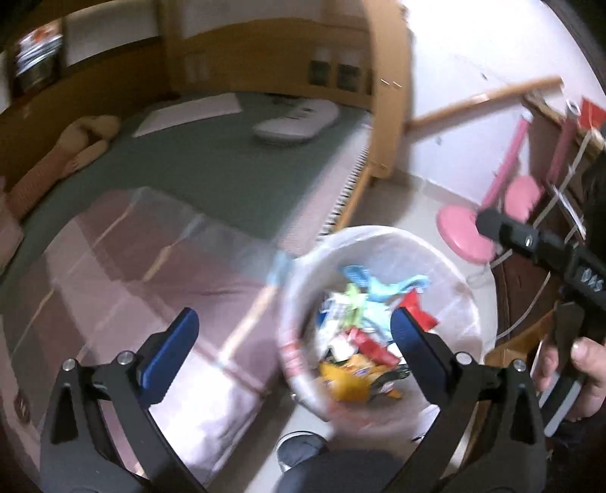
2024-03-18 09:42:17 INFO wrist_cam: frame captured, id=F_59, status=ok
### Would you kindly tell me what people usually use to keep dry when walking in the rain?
An umbrella or a raincoat.

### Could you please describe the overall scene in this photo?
The photo shows a bedroom with a wooden-framed bed that has a dark green surface and a plaid cover. Beside it on the floor is a bin with a translucent liner, holding colourful rubbish. Black gripper fingers with blue pads reach in from the bottom, and a hand is visible at the right edge.

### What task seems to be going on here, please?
It looks like a gripper is being used around a lined rubbish bin beside a bed, perhaps to put trash in it.

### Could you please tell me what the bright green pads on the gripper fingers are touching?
The pads are blue, not green.

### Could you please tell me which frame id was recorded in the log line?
The recorded frame id was F_59.

### What's the depth to the point near (383,292)?
0.354 metres

